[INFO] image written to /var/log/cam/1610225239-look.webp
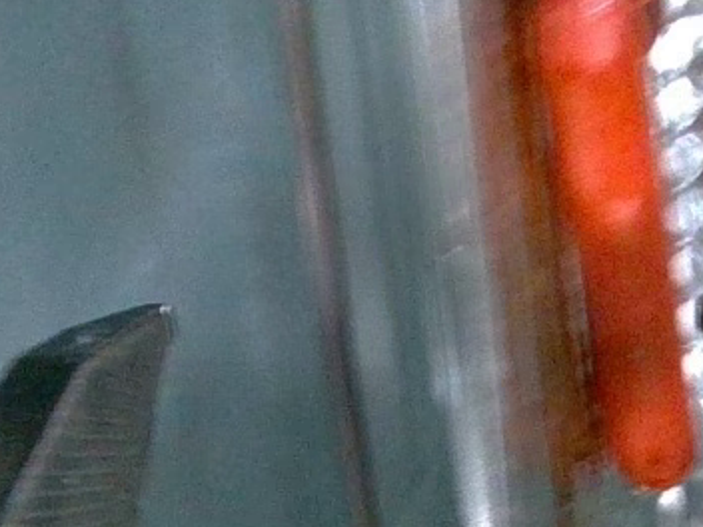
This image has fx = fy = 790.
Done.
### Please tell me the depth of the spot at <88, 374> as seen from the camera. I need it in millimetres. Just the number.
75

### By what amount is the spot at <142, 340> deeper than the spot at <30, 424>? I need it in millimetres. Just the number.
22

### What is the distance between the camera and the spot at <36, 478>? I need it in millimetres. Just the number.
65

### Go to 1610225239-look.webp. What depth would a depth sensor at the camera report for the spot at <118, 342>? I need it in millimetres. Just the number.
84

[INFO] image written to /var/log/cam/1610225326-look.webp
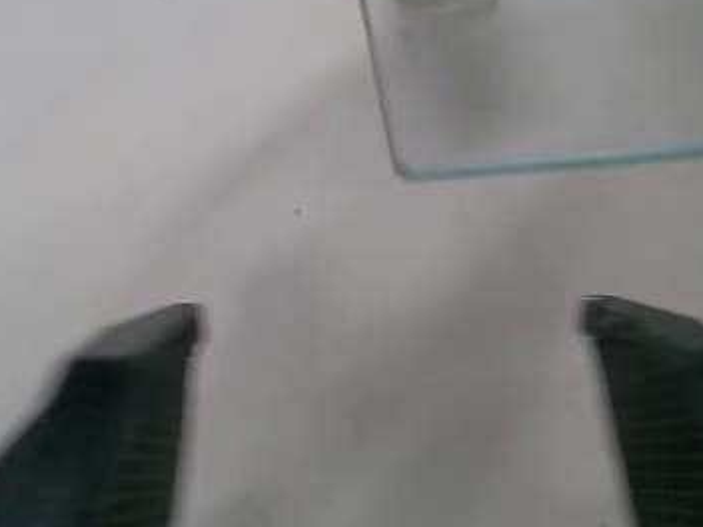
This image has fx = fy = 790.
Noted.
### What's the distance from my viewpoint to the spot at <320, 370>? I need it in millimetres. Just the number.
126

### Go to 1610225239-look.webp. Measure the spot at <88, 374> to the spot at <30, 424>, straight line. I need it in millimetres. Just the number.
8

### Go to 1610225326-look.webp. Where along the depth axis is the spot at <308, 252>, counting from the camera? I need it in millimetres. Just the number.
138

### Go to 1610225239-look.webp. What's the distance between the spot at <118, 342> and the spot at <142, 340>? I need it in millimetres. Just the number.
7

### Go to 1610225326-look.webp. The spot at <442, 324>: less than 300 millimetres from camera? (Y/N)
Y

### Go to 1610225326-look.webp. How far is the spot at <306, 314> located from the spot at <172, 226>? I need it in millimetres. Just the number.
31

